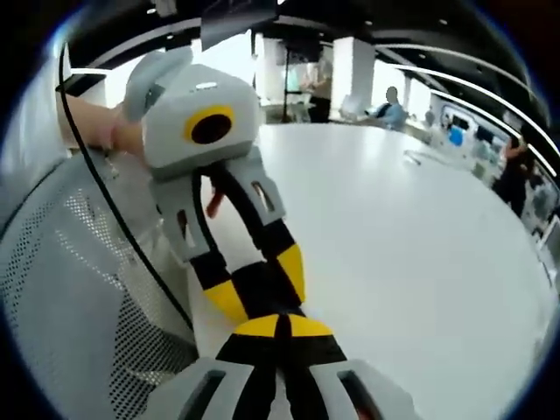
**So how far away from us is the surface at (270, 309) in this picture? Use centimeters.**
11.9 cm

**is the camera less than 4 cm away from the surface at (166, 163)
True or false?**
false

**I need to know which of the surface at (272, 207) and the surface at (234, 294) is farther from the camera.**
the surface at (272, 207)

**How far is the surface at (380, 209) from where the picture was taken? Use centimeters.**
24.7 cm

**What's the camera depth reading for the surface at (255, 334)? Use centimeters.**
7.7 cm

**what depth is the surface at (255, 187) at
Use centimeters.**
13.4 cm

